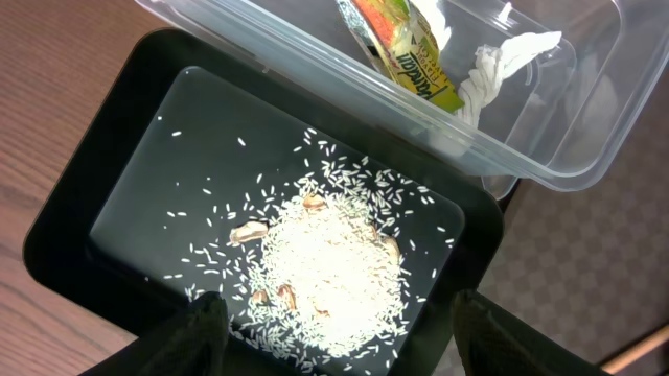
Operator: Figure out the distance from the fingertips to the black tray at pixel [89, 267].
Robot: Roughly 0.242m.
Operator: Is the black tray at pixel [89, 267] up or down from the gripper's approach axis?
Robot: Down.
